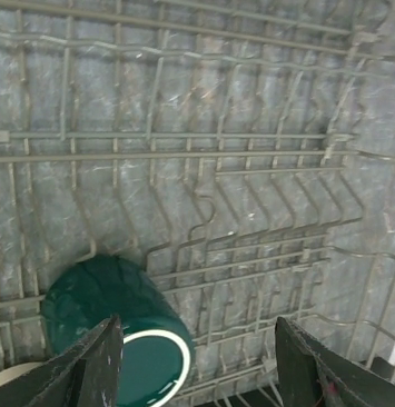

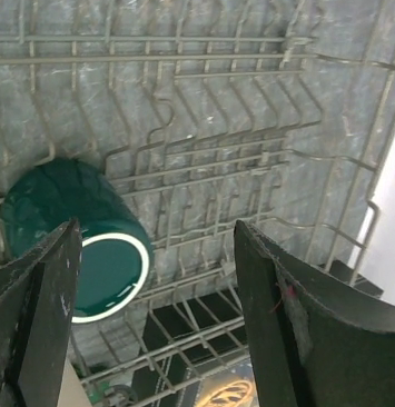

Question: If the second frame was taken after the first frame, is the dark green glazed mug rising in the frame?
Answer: yes

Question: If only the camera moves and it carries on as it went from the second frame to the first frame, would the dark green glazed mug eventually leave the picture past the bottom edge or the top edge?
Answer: the bottom edge

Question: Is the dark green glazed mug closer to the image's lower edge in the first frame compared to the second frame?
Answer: yes

